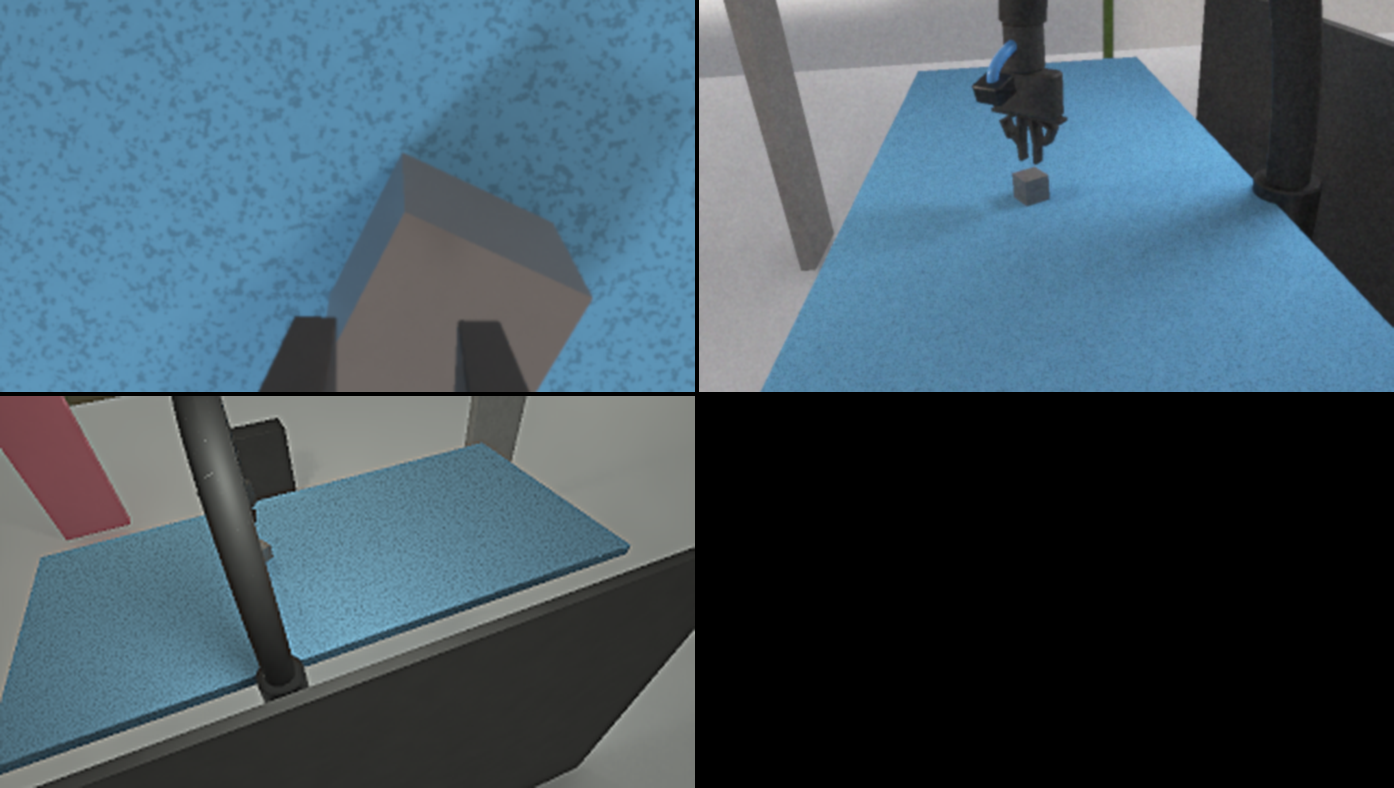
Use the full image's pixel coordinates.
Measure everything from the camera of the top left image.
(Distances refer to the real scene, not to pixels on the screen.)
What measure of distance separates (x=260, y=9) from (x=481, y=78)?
49mm

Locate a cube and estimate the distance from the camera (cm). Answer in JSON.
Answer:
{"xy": [439, 279], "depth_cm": 14.5}

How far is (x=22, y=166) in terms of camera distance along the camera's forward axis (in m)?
0.18

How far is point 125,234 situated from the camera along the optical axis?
0.19 metres

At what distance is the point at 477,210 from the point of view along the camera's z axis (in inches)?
6.37

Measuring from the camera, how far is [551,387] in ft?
0.64

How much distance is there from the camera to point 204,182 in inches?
7.15

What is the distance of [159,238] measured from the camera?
0.19 meters

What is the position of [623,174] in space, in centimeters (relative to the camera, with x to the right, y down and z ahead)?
(6.2, -0.5, 17.6)

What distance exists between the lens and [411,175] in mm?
163

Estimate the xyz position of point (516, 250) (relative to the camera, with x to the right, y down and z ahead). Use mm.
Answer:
(32, 10, 150)

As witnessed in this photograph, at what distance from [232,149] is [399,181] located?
41 millimetres

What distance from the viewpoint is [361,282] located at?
5.97 inches

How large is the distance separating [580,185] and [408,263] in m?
0.06
